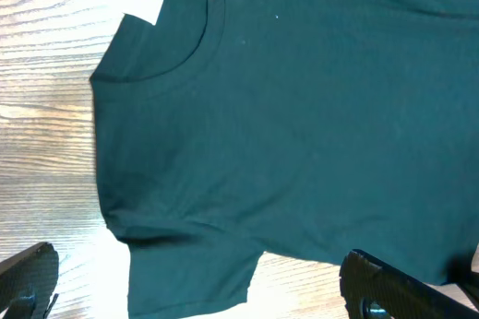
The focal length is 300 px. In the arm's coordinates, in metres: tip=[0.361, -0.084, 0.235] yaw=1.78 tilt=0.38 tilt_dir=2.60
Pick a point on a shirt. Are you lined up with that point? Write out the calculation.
Shirt: pixel (293, 125)
Spot straight below the gripper: (142, 145)
Offset right in the picture ≈ 0.182 m
Offset up in the picture ≈ 0.019 m
Picture right, in the arm's axes = (cos(yaw), sin(yaw)) = (cos(1.78), sin(1.78)) = (-0.208, 0.978)
Picture up, in the arm's axes = (-sin(yaw), cos(yaw)) = (-0.978, -0.208)
Move = offset right · picture right + offset up · picture up = 0.182 · (-0.208, 0.978) + 0.019 · (-0.978, -0.208) = (-0.056, 0.174) m
Target = tip + move = (0.361, -0.084) + (-0.056, 0.174) = (0.305, 0.090) m
Length of the move = √((-0.056)² + 0.174²) = 0.183 m
Lined up (within 0.02 m)? 0.183 ≥ 0.02, so no
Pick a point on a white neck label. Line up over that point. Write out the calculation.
White neck label: pixel (139, 4)
Spot straight below the gripper: (142, 145)
Offset right in the picture ≈ 0.001 m
Offset up in the picture ≈ 0.144 m
Picture right, in the arm's axes = (cos(yaw), sin(yaw)) = (cos(1.78), sin(1.78)) = (-0.208, 0.978)
Picture up, in the arm's axes = (-sin(yaw), cos(yaw)) = (-0.978, -0.208)
Move = offset right · picture right + offset up · picture up = 0.001 · (-0.208, 0.978) + 0.144 · (-0.978, -0.208) = (-0.141, -0.029) m
Target = tip + move = (0.361, -0.084) + (-0.141, -0.029) = (0.220, -0.113) m
Length of the move = √((-0.141)² + (-0.029)²) = 0.144 m
Lined up before the move (within 0.02 m)? 0.144 ≥ 0.02, so no
